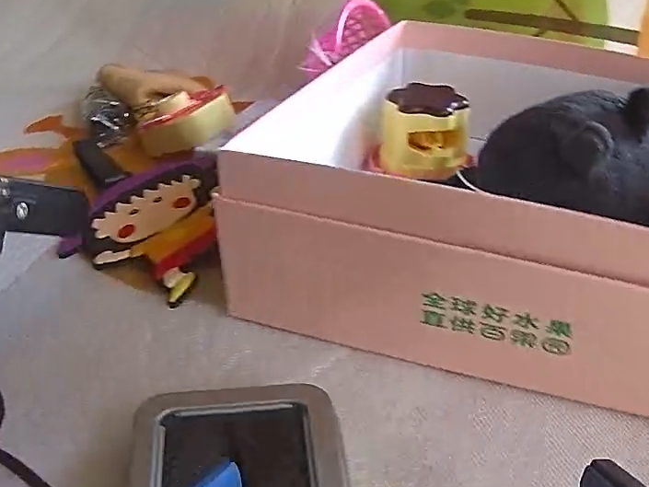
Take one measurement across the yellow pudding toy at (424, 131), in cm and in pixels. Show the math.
Real span ≈ 4.4 cm
Endpoints: (380, 126), (467, 137)
Apparent span = √((467 − 380)² + (137 − 126)²) = 88 px
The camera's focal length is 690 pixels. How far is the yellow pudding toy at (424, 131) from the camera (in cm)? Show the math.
Depth = focal length × real span ÷ apparent span = 690 × 4.4 ÷ 88 = 34.5 cm
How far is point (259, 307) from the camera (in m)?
0.248
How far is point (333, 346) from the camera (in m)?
0.245
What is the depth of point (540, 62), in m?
0.349
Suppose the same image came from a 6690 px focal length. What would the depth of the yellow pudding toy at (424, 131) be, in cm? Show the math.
Depth = focal length × real span ÷ apparent span = 6690 × 4.4 ÷ 88 = 334.5 cm
